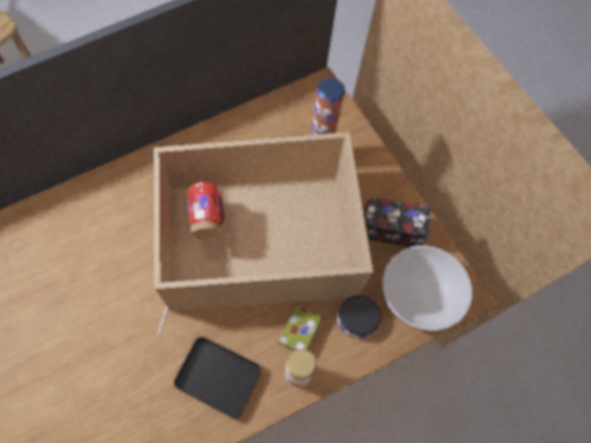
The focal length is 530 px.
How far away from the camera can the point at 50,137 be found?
110.5cm

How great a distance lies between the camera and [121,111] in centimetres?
115.5

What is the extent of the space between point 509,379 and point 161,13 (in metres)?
1.53

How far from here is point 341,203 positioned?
47.42 inches

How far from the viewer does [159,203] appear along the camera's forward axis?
1.03 metres

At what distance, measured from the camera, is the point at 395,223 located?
1.14 metres

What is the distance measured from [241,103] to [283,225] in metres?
0.37

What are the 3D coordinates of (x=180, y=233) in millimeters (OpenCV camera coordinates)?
(-259, 27, 1178)

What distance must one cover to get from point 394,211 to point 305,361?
0.39m

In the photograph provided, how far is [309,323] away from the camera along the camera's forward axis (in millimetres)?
1082

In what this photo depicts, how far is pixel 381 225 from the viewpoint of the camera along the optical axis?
1.13m

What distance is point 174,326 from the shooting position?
1096 mm

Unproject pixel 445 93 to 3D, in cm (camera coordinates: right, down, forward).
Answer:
(31.9, -27.3, 119.1)

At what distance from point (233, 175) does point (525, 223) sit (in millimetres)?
619

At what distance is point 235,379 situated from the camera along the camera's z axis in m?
1.06

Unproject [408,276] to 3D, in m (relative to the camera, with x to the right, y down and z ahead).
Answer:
(0.238, 0.119, 1.162)
